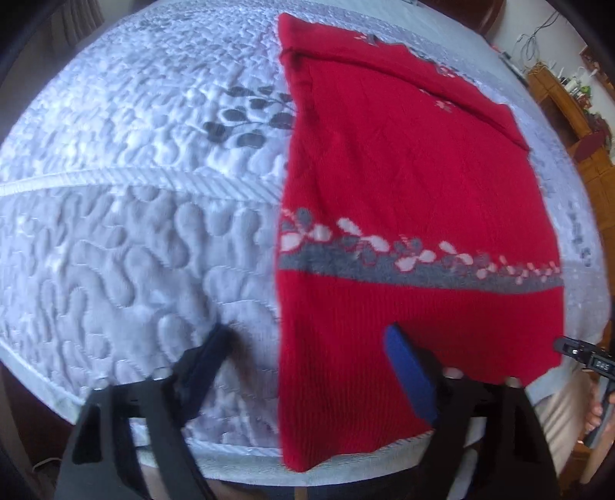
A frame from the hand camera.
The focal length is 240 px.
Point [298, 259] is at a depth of 124 mm.
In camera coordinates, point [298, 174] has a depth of 139 mm.
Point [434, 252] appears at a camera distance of 147 mm.
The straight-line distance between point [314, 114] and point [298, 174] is 67 mm.
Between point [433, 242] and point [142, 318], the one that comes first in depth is point [142, 318].
